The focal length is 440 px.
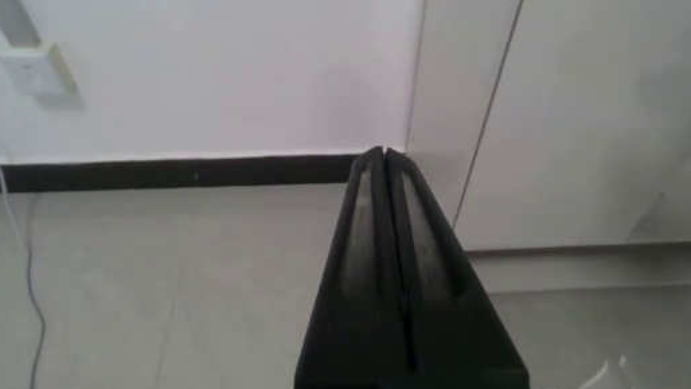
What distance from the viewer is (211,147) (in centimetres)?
78.8

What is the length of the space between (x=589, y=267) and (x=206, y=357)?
687mm

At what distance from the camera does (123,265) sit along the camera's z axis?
755mm

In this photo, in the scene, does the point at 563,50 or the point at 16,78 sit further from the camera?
the point at 16,78

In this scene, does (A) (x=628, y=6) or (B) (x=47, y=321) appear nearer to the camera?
(A) (x=628, y=6)

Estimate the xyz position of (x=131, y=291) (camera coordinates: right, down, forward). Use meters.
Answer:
(-0.359, 0.162, 0.730)

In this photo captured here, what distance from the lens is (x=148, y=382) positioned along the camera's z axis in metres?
0.65

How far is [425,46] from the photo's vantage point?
0.62 metres

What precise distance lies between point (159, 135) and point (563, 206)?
660mm

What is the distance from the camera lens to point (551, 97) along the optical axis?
1.472 feet

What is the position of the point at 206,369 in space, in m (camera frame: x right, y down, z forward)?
(-0.212, 0.264, 0.665)

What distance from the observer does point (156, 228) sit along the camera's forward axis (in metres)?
0.80

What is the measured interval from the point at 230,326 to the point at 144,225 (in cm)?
25.9

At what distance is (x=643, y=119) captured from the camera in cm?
48.5

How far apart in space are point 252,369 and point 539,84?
0.56m

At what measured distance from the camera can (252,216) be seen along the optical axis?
2.692ft

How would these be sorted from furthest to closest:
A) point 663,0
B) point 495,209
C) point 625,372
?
point 625,372 → point 495,209 → point 663,0

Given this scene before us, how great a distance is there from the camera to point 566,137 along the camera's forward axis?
49.5 cm

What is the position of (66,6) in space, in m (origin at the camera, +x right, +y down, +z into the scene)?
(-0.396, -0.267, 0.604)

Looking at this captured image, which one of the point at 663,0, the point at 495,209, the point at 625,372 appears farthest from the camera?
the point at 625,372

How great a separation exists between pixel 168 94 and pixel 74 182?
0.27 metres

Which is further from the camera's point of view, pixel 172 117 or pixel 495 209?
pixel 172 117

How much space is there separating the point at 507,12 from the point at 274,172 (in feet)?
1.79
